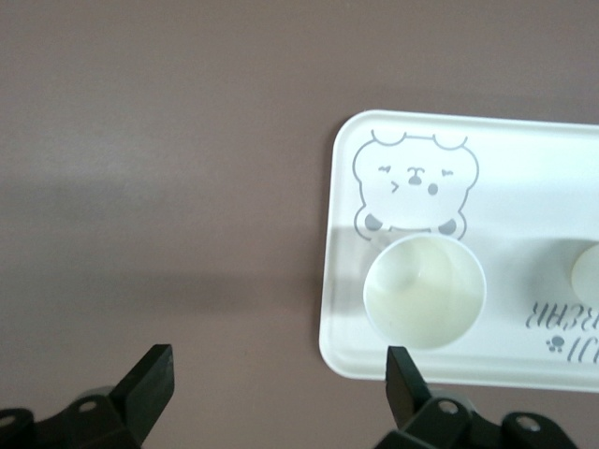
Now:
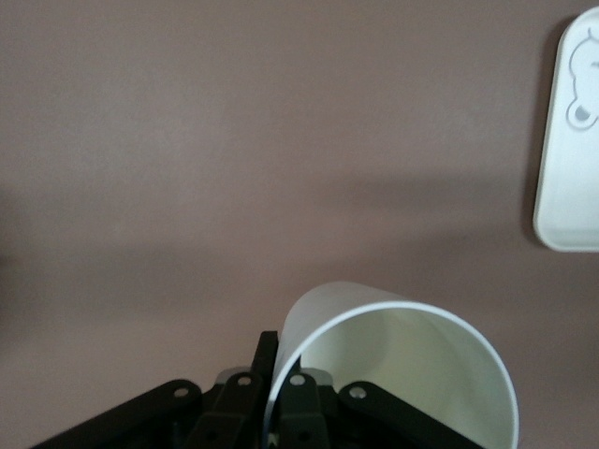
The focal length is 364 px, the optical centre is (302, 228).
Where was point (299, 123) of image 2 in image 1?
[55, 221]
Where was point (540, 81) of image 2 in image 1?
[322, 184]
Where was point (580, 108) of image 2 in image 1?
[370, 216]
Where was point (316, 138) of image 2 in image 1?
[74, 237]
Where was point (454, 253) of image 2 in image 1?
[234, 366]
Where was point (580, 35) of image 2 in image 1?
[361, 137]
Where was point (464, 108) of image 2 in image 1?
[236, 211]
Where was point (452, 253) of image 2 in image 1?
[232, 366]
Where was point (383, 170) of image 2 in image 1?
[148, 274]
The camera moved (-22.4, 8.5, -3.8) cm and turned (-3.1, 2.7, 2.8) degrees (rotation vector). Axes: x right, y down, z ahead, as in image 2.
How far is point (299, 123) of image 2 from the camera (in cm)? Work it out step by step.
Same point in image 1: (55, 221)
Lens distortion: small
Without the rotation = (55, 221) rotated by (3.1, -2.7, -2.8) degrees = (28, 214)
Disparity in x = 28 - 299 = -271 px
Pixels from centre = 28 - 302 = -274 px
Depth = (focal length * move right - pixels from centre * move ahead) / disparity = (364 * (-22.4) - (-274) * (-3.8)) / (-271) = (-8153.6 - 1041.2) / (-271) = -9194.8 / (-271) = 33.9 cm
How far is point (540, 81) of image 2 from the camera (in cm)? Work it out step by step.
Same point in image 1: (322, 184)
Lens distortion: small
Without the rotation = (322, 184) rotated by (3.1, -2.7, -2.8) degrees = (302, 163)
Disparity in x = 302 - 540 = -238 px
Pixels from centre = 302 - 302 = 0 px
Depth = (focal length * move right - pixels from centre * move ahead) / disparity = (364 * (-22.4) - 0 * (-3.8)) / (-238) = (-8153.6 - 0) / (-238) = -8153.6 / (-238) = 34.3 cm
